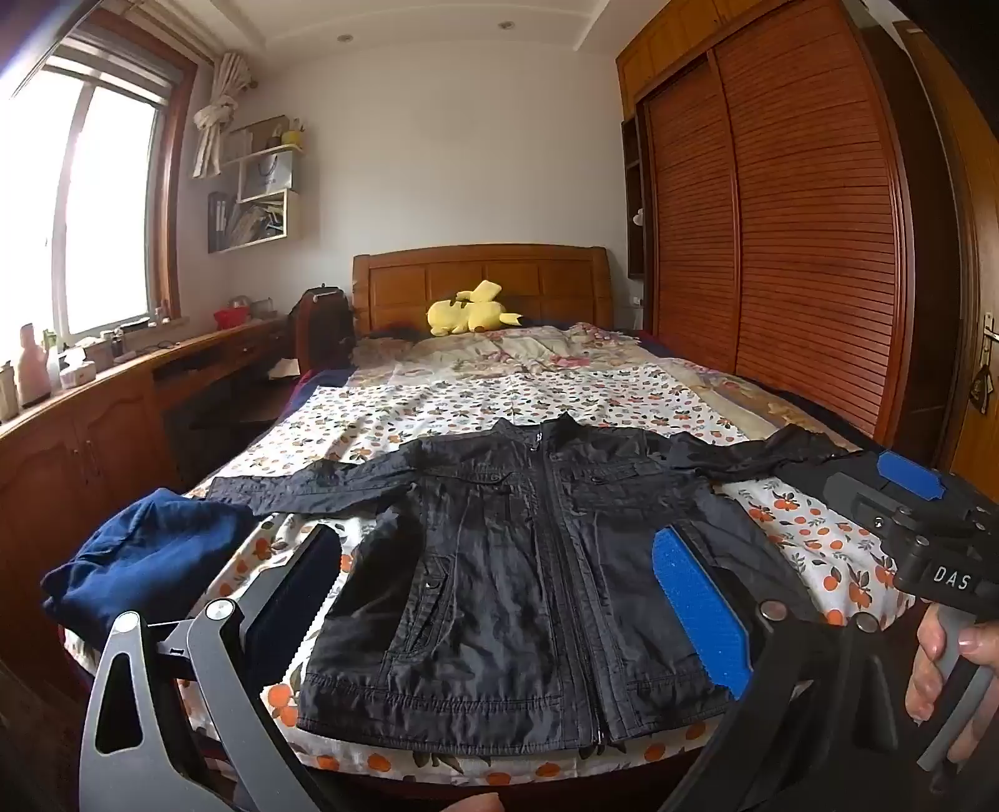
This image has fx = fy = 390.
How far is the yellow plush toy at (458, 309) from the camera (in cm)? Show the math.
Physical size ≈ 37.8 cm
Opposite edges: (427, 314), (499, 303)
Size in the image = √((499 - 427)² + (314 - 303)²) = 73 px
Distance from the camera = focal length · physical size / size in the image = 390 · 37.8 / 73 = 201.9 cm
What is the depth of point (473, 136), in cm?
185.6
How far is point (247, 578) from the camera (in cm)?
40.6
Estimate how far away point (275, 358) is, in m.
1.810
